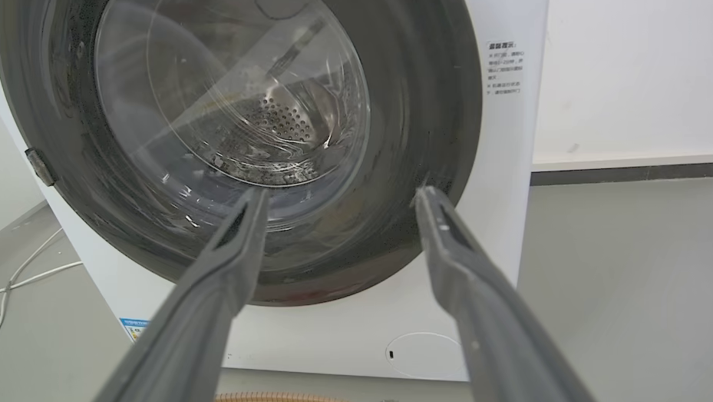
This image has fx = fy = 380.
**Question:** What depth would a depth sensor at the camera report for the spot at (571, 308), in m? Digits only.
**Answer:** 0.715

**Question:** Would you say the spot at (696, 356) is behind the spot at (556, 106), depth-wise, from the camera's view? Return a boolean.
**Answer:** false

**Question:** How far into the scene is the spot at (707, 210), counting from the camera, in m? Digits only.
**Answer:** 0.884

**Question:** Would the spot at (503, 167) be farther from the viewpoint than the spot at (634, 34)? Return a boolean.
**Answer:** false

**Question:** For this image, determine the depth of the spot at (397, 332). Report lengths in m. Digits only.
**Answer:** 0.544

